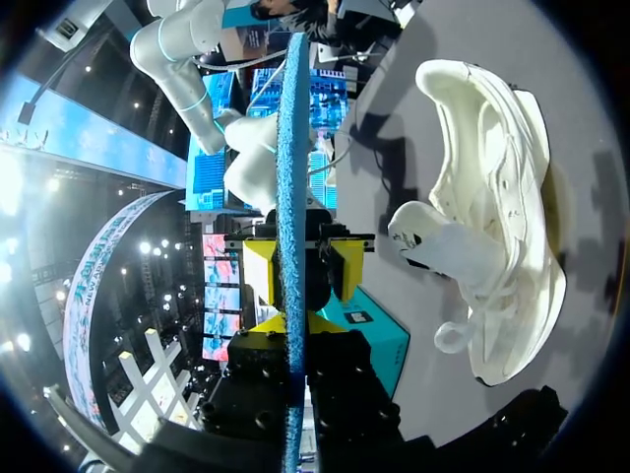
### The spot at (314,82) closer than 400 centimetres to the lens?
Yep.

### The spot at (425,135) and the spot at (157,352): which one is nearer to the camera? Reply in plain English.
That would be the spot at (425,135).

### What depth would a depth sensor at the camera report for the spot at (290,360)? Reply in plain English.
The spot at (290,360) sits about 7.0 centimetres away.

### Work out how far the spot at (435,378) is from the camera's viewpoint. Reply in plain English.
That's 22.5 centimetres.

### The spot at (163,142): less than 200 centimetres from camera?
Nope.

